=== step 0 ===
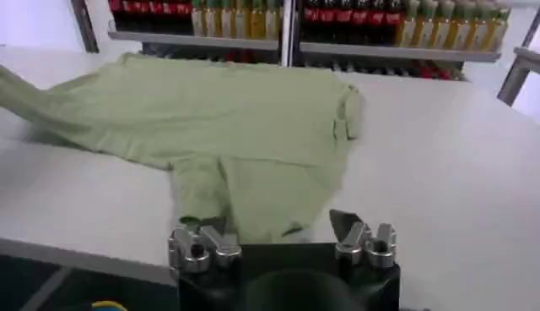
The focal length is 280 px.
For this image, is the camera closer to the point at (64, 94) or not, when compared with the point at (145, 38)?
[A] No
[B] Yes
B
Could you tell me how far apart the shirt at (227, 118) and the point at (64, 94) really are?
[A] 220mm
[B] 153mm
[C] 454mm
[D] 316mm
D
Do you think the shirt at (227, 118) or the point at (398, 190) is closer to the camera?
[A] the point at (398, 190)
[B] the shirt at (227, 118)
A
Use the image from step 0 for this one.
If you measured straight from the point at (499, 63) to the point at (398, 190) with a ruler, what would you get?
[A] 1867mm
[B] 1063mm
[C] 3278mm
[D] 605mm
A
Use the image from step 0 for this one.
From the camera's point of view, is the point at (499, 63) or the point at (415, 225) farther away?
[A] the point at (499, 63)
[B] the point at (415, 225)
A
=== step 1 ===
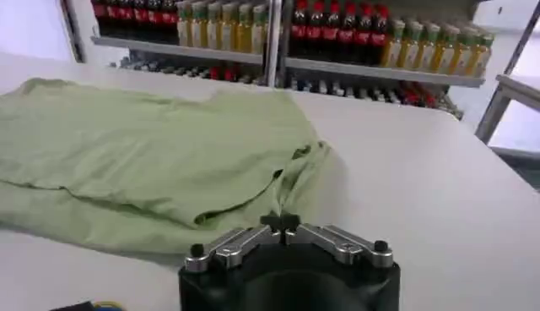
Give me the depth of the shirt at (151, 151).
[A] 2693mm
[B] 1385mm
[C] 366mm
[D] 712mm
C
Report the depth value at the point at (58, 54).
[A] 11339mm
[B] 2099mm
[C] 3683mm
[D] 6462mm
B
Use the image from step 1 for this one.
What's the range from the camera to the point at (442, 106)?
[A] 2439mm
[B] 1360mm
B
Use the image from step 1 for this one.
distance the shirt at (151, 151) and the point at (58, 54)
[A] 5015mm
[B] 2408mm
B
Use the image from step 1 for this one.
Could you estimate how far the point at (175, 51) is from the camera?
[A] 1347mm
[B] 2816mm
A
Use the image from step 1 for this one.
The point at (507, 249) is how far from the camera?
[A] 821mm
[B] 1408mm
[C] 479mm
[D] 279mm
D
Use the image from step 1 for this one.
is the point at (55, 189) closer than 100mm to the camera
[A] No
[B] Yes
A
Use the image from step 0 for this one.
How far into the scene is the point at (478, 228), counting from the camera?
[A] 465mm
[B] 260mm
B
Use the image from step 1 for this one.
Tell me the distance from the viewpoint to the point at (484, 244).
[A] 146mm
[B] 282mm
B
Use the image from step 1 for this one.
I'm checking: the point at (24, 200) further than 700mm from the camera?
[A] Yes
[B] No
B
